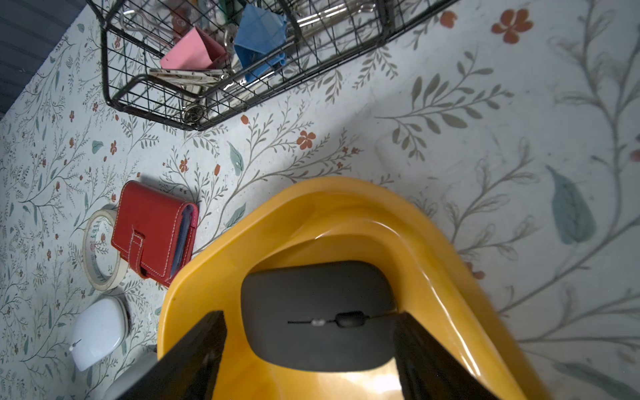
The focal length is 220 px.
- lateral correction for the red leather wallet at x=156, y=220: Left
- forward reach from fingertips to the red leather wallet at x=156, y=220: 11.3 centimetres
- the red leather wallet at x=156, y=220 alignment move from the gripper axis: Left 14.4 centimetres, then down 2.4 centimetres
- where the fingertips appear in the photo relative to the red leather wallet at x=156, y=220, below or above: Below
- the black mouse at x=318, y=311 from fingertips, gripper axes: Right 0.4 centimetres, then down 2.8 centimetres, then forward 2.7 centimetres
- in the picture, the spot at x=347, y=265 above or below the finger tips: Above
